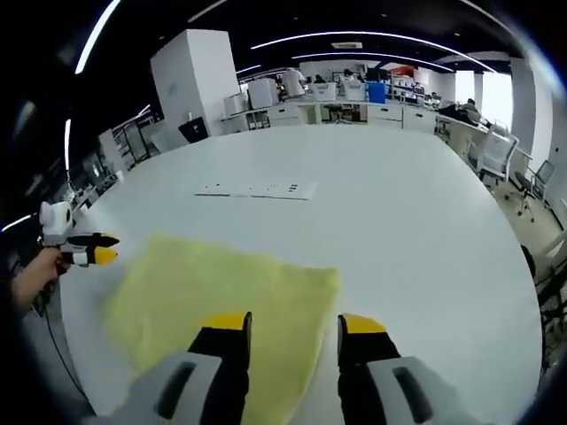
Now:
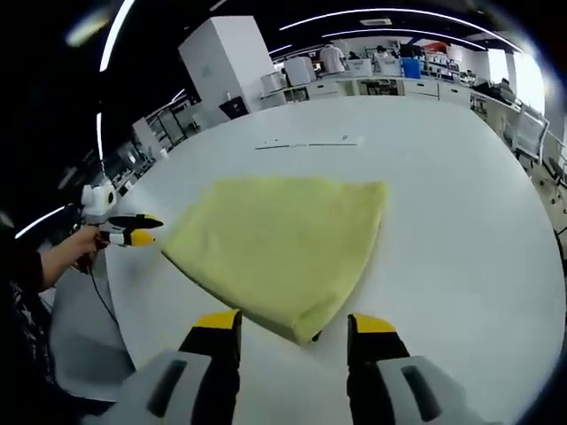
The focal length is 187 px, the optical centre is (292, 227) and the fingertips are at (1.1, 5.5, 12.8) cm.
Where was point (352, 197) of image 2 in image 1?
[296, 288]
